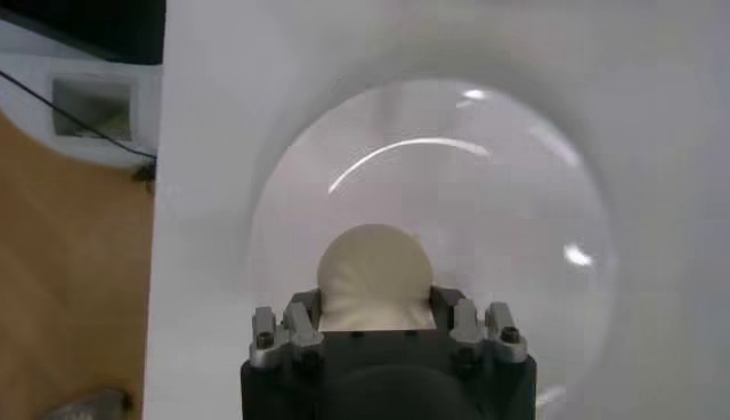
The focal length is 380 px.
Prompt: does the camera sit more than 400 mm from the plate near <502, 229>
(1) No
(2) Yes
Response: 1

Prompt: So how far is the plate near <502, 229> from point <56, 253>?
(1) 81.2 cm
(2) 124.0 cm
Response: 2

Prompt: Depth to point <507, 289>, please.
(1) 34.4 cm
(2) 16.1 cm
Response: 1

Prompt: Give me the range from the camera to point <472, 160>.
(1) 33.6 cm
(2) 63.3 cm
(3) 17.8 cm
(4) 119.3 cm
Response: 1

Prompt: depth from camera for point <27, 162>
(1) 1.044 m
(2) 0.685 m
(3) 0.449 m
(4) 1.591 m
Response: 1

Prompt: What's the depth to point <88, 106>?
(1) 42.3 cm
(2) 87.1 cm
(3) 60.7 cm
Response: 2

